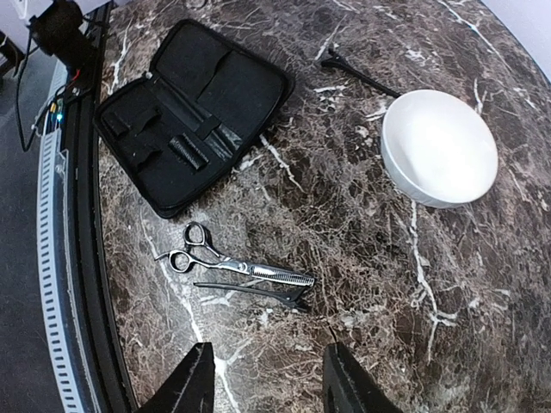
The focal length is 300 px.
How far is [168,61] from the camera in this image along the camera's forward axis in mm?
365

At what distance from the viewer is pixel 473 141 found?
23.8 cm

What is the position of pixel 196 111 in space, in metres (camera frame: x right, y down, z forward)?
(-0.086, -0.117, 0.340)

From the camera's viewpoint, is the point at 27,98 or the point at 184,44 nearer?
the point at 184,44

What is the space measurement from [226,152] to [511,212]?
1.110ft

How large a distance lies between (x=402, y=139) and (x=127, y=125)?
0.329 meters

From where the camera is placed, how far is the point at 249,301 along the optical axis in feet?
0.910

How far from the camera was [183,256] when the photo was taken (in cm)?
29.9

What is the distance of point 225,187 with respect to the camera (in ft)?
1.036

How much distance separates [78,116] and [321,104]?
37.2cm

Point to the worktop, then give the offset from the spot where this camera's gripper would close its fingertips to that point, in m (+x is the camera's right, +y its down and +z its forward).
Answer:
[362,285], offset (0.090, 0.023, 0.173)

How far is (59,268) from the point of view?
0.314m

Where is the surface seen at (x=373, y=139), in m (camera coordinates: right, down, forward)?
(0.117, -0.075, 0.308)

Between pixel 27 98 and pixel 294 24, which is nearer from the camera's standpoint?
pixel 294 24

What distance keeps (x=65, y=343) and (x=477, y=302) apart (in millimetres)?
477

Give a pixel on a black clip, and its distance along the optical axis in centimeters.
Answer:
(258,292), 27.3 centimeters

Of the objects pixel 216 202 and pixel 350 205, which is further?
pixel 216 202

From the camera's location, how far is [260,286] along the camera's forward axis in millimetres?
280

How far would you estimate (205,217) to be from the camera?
0.309 metres
